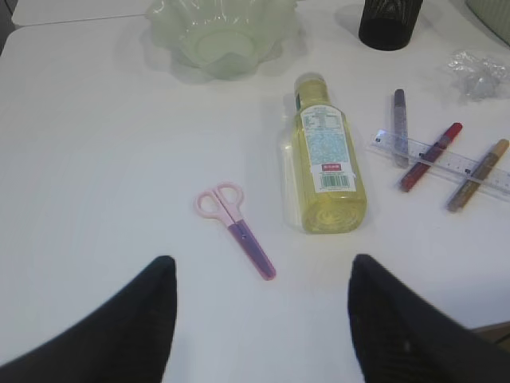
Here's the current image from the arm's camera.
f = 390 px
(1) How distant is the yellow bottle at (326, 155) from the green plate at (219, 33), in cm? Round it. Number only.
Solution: 35
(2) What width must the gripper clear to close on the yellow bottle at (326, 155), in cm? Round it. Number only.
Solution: 6
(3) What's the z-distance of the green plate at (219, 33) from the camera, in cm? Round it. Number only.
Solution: 63
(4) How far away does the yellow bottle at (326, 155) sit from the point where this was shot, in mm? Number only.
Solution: 385
